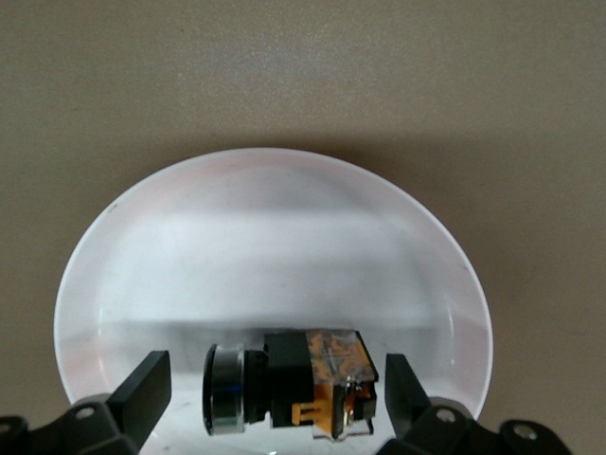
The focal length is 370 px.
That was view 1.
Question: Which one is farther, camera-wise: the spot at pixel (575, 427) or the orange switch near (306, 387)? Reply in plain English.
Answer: From the camera's viewpoint, the farther of the spot at pixel (575, 427) and the orange switch near (306, 387) is the spot at pixel (575, 427).

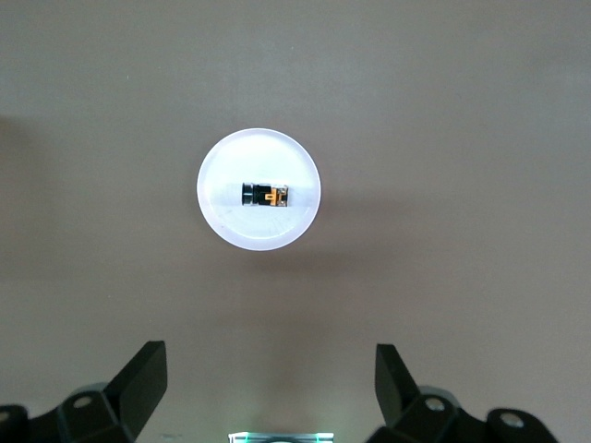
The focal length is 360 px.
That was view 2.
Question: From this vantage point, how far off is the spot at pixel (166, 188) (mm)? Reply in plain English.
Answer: The spot at pixel (166, 188) sits 553 millimetres from the camera.

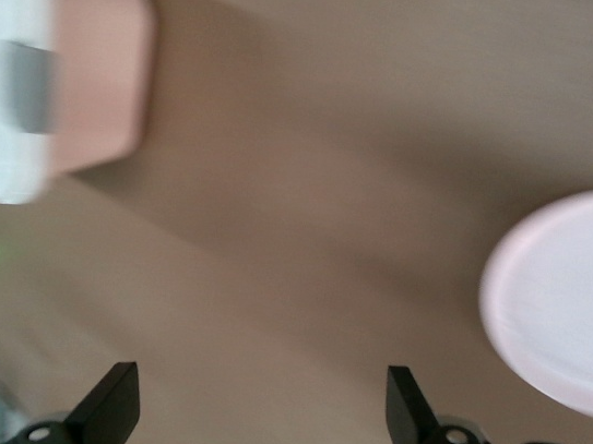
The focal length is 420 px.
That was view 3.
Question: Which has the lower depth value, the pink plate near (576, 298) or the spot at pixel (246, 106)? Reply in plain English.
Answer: From the camera's viewpoint, the closer of the pink plate near (576, 298) and the spot at pixel (246, 106) is the pink plate near (576, 298).

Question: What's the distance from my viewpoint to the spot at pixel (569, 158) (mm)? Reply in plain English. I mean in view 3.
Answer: The distance from the camera to the spot at pixel (569, 158) comes out to 313 millimetres.

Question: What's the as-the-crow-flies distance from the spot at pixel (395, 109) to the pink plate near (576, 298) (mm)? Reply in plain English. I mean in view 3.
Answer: From the spot at pixel (395, 109) to the pink plate near (576, 298) it is 210 millimetres.

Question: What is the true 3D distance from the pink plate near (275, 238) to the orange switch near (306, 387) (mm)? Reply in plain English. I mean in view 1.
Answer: Straight-line distance, the pink plate near (275, 238) to the orange switch near (306, 387): 61 millimetres.

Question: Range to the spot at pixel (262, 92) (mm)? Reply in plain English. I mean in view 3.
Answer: The camera is separated from the spot at pixel (262, 92) by 405 millimetres.

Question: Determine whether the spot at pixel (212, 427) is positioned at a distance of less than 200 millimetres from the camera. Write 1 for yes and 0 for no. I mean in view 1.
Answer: 1

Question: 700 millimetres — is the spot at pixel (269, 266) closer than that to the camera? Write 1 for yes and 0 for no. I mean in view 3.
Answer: 1

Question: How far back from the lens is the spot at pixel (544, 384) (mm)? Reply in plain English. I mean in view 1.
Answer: The spot at pixel (544, 384) has a depth from the camera of 174 millimetres.

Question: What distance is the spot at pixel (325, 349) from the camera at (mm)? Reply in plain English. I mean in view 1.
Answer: The camera depth at the spot at pixel (325, 349) is 155 millimetres.

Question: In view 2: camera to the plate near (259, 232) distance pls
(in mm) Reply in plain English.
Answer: The distance from the camera to the plate near (259, 232) comes out to 570 millimetres.

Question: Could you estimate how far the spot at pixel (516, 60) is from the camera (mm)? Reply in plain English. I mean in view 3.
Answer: The photo places the spot at pixel (516, 60) at a depth of 311 millimetres.

